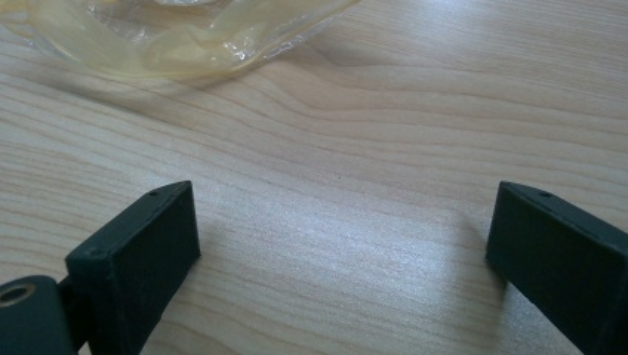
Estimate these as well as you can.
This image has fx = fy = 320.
Less than 91mm between the lens and the bag at (178, 34)? Return JSON.
Answer: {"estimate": false}
Less than 200mm between the lens and the spot at (51, 271)? Return JSON.
Answer: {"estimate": true}
Less than 60mm between the lens and the spot at (397, 228)? Return JSON.
Answer: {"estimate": false}
Less than 200mm between the lens and the spot at (390, 290)? Return JSON.
Answer: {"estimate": true}
Less than 50mm between the lens and the spot at (455, 77)? Return JSON.
Answer: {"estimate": false}
Less than 210mm between the lens and the spot at (216, 182)? Return JSON.
Answer: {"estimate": true}
What's the distance from my viewpoint to the spot at (362, 86) (millimetres)? Return JSON.
Answer: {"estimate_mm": 130}
